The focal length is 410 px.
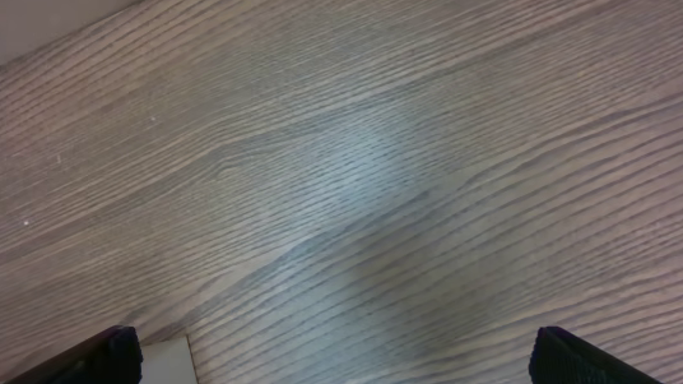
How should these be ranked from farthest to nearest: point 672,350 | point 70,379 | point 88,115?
point 88,115 → point 672,350 → point 70,379

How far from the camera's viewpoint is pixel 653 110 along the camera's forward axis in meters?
0.331

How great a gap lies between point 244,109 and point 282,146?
0.047 m

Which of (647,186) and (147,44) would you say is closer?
(647,186)

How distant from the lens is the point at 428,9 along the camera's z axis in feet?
1.139

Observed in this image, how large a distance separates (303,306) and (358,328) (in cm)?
4.8

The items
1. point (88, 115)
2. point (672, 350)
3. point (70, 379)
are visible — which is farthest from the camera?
point (88, 115)

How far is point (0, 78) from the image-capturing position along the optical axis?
0.370 m

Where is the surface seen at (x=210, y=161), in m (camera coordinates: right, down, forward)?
(-0.112, -0.026, 0.352)

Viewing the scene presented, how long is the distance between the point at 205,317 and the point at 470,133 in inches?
10.53

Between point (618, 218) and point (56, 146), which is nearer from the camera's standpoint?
point (618, 218)

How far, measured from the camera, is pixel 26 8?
1.055 ft

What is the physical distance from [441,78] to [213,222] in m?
0.225

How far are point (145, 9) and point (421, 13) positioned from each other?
0.793 feet

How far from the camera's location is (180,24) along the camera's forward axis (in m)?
0.361

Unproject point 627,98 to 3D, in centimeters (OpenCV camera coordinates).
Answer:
(22.6, -7.4, 33.2)

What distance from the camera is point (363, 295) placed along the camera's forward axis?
337 mm

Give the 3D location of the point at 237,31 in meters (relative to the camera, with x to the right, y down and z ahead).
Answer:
(-0.090, -0.139, 0.357)

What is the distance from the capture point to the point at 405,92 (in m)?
0.344

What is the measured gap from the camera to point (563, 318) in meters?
0.325

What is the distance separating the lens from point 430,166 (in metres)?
0.339

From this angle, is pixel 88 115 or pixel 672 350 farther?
pixel 88 115

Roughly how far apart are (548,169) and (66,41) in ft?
1.418
